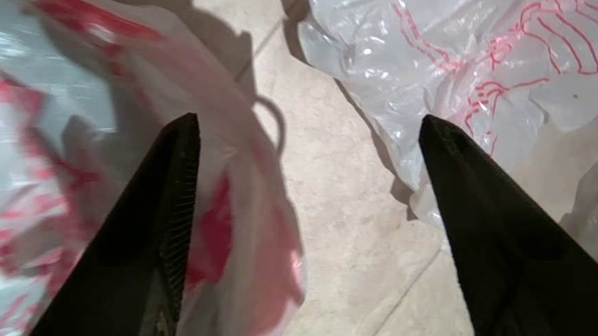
Question: Distance of the full trash bag at (x=490, y=32) from the lens?
A. 14.2 inches
B. 8.5 inches
Answer: A

Question: What's farther from the viewpoint: the point at (x=362, y=240) or the point at (x=393, y=33)?
A. the point at (x=362, y=240)
B. the point at (x=393, y=33)
Answer: A

Question: Tell me the distance from the viewpoint to the point at (x=405, y=312).
A. 12.7 inches
B. 20.7 inches
C. 7.8 inches
Answer: B

Question: Depth of the point at (x=499, y=62) from the viewer?
A. 24.9 inches
B. 15.0 inches
Answer: B

Question: How much more distant than the point at (x=596, y=111) is the point at (x=423, y=314)?
A. 1.7 inches
B. 3.2 inches
Answer: B

Question: From the camera, how far is the point at (x=323, y=121)?
A. 17.5 inches
B. 8.5 inches
Answer: A

Question: Estimate the true distance between the point at (x=499, y=62) and the full trash bag at (x=490, y=32).
A. 2.3 inches
B. 1.3 inches
Answer: B

